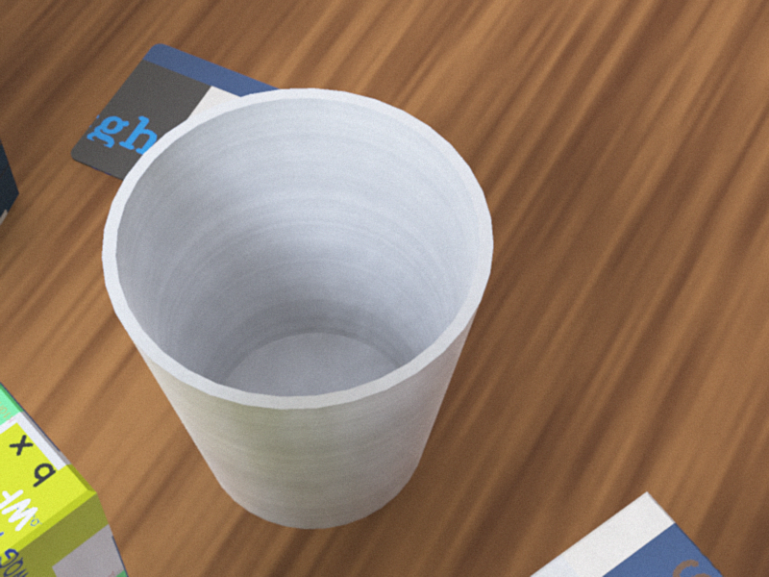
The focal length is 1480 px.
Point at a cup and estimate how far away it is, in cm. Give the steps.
Pixel: (301, 292)
Edge pixels: (212, 108), (421, 452)
Size in the image = √((421 - 212)² + (452 - 108)²) = 403 px
Physical size ≈ 10.3 cm
Depth = focal length × physical size / size in the image = 1480 × 10.3 / 403 = 37.8 cm
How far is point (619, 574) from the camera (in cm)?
32.8
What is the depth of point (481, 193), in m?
0.345
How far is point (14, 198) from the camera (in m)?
0.456
